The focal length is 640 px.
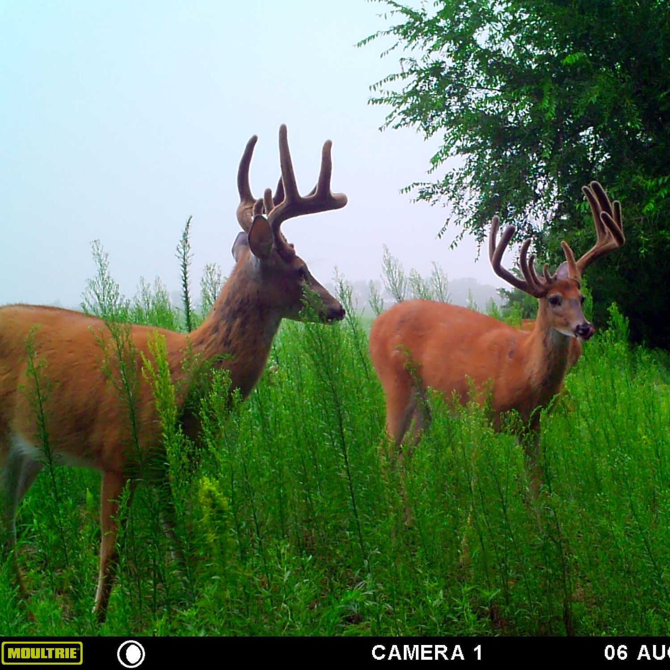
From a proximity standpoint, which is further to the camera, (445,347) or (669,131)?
(669,131)

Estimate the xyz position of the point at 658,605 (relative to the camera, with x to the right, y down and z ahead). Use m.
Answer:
(0.88, 0.73, 1.74)

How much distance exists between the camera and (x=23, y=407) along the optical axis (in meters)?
1.98

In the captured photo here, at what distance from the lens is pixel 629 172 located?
22.4 ft

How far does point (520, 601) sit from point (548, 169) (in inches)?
246

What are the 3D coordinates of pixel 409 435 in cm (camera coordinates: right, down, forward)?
(33, 44, 281)

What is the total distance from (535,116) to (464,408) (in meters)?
6.02

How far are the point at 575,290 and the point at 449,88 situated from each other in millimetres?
5810

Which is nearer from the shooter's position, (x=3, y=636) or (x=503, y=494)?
(x=3, y=636)

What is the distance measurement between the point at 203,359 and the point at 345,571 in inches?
31.9

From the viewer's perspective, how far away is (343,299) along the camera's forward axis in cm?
263

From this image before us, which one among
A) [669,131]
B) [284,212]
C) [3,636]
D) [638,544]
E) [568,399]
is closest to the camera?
[3,636]

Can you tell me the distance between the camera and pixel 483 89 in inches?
314

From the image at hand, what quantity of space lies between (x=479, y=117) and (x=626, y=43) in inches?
70.8

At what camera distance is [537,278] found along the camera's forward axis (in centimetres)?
302

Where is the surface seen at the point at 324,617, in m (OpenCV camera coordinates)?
(-0.03, 0.67, 1.52)

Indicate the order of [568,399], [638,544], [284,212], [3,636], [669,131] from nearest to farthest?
1. [3,636]
2. [638,544]
3. [284,212]
4. [568,399]
5. [669,131]

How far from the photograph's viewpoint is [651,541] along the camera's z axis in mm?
1672

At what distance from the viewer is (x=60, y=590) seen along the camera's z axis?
2.30m

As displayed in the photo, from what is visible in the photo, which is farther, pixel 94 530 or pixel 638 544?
pixel 94 530

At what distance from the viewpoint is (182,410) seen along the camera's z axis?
6.13 feet

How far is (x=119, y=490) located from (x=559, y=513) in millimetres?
1257

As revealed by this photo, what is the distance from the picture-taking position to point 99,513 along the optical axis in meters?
2.26
